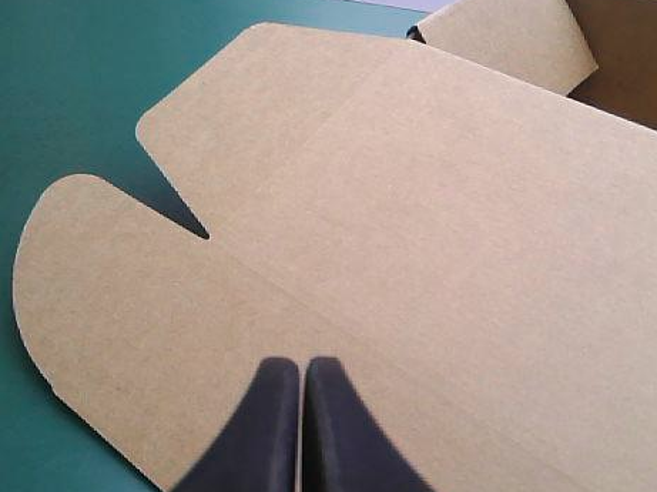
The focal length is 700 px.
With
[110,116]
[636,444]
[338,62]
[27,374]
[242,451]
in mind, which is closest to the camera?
[242,451]

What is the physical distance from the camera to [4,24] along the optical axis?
59.8 cm

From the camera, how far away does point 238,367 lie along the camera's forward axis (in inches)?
11.82

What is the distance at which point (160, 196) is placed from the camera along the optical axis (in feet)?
1.439

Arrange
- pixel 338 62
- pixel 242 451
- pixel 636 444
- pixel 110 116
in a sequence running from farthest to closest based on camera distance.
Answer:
pixel 110 116 > pixel 338 62 > pixel 636 444 > pixel 242 451

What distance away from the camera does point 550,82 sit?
1.617 feet

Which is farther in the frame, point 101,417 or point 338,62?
point 338,62

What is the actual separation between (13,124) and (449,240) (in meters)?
0.325

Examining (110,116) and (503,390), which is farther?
(110,116)

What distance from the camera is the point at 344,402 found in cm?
10.2

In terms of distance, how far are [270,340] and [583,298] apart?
5.19 inches

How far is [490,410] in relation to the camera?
27.7 cm

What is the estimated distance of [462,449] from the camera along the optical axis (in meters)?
0.270

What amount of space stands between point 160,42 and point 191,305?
364 millimetres

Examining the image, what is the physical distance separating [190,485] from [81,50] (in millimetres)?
565

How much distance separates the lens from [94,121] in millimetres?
494

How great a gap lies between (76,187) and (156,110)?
0.215 feet

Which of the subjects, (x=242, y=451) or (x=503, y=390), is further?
(x=503, y=390)

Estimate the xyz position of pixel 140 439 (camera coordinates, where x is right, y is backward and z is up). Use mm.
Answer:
(-78, -292, -80)

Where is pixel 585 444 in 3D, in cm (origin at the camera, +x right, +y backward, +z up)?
(9.3, -26.6, -7.2)

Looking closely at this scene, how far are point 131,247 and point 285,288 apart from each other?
8.3 cm

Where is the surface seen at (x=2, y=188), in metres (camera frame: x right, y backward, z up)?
(-0.200, -0.424, 0.035)

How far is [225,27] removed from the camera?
2.119ft
